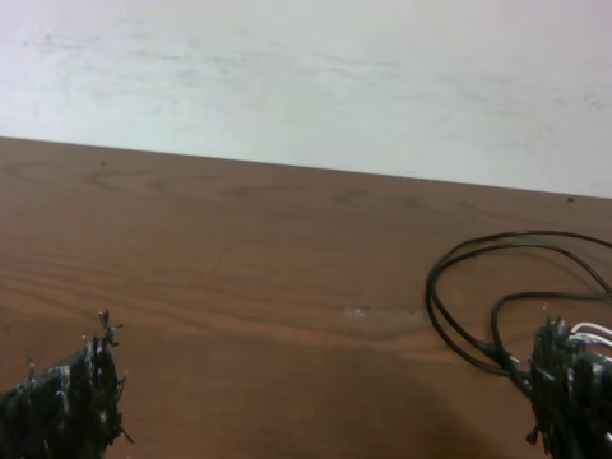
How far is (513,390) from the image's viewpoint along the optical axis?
292mm

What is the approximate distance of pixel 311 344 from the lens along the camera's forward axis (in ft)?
1.047

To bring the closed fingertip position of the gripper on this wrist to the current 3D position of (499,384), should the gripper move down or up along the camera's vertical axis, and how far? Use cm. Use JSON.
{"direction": "down", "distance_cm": 7.8}

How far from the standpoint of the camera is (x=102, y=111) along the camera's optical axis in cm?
60.3

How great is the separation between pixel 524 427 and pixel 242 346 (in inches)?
7.92

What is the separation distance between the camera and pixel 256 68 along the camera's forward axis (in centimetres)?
54.7

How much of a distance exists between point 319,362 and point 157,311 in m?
0.140

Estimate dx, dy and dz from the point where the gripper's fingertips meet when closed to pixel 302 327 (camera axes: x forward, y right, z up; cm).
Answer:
(24.1, -0.4, -4.5)

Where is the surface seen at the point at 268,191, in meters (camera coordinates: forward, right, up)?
(0.539, -0.048, 0.049)

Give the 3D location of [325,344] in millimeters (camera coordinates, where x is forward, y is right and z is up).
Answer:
(320, 16, -89)

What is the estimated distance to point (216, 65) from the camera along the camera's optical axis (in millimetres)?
552

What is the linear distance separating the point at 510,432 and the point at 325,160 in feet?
1.396

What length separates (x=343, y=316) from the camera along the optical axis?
1.140ft

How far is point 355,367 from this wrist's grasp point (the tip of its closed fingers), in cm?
22.1

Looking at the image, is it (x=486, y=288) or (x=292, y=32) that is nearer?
(x=486, y=288)

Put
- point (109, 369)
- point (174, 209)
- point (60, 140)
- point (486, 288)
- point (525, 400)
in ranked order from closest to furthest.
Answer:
1. point (109, 369)
2. point (525, 400)
3. point (486, 288)
4. point (174, 209)
5. point (60, 140)

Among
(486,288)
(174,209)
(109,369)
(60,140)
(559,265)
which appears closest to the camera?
(109,369)

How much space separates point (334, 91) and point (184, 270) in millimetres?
315

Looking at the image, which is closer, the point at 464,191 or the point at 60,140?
the point at 464,191

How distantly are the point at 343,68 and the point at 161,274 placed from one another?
1.132 ft

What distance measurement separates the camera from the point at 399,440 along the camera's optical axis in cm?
25.6

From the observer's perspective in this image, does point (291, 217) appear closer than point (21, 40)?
Yes

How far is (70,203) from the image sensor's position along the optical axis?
1.590 ft

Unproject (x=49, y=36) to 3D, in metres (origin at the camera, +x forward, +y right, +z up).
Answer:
(0.557, -0.344, 0.259)

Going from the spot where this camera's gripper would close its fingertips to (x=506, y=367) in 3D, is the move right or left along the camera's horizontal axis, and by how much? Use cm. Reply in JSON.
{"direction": "right", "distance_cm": 15.0}

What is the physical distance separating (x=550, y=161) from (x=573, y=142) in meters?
0.036

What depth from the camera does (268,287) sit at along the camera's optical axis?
0.375m
